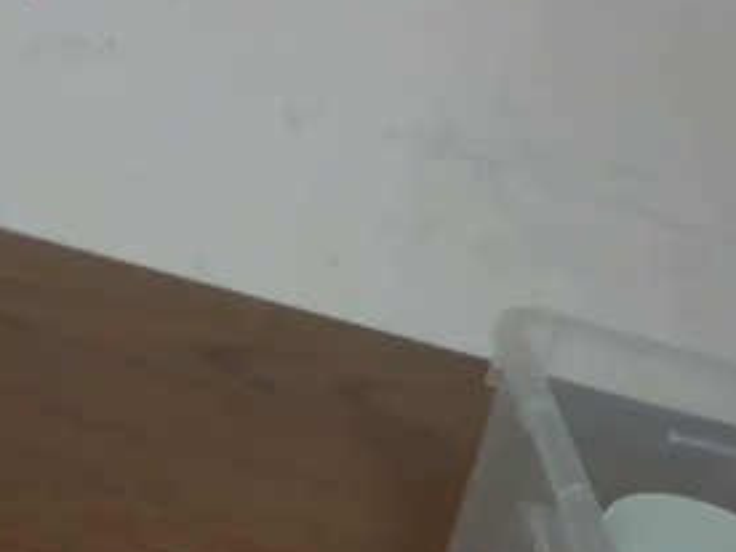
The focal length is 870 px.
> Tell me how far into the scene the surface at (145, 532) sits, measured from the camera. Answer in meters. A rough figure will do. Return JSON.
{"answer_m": 0.37}
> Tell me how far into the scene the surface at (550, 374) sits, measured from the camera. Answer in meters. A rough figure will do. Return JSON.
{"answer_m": 0.36}
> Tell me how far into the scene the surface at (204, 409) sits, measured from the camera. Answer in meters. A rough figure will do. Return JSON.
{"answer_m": 0.47}
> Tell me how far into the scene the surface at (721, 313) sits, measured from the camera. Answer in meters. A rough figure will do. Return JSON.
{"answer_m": 0.62}
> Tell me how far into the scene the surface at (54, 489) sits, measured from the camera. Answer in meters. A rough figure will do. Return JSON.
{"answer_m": 0.38}
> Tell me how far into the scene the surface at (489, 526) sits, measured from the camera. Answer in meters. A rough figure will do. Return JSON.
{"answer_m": 0.34}
